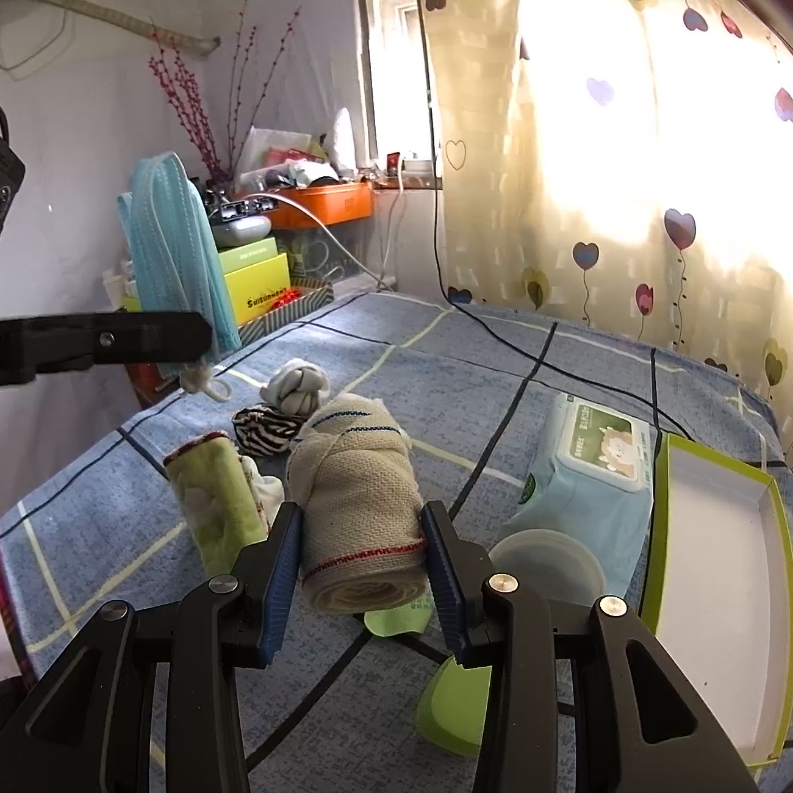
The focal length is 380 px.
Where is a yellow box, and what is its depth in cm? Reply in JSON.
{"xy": [256, 287], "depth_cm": 60.8}
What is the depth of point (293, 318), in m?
0.61
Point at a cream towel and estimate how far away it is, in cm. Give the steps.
Pixel: (351, 474)
Opposite edges: (304, 510), (419, 494)
Size in the image = sqrt((419 - 304)^2 + (510 - 494)^2) = 116 px
Actual size: about 3.7 cm
Depth = focal length * actual size / size in the image = 380 * 3.7 / 116 = 12.1 cm
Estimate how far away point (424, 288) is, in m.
0.77
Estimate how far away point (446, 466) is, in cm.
30.8
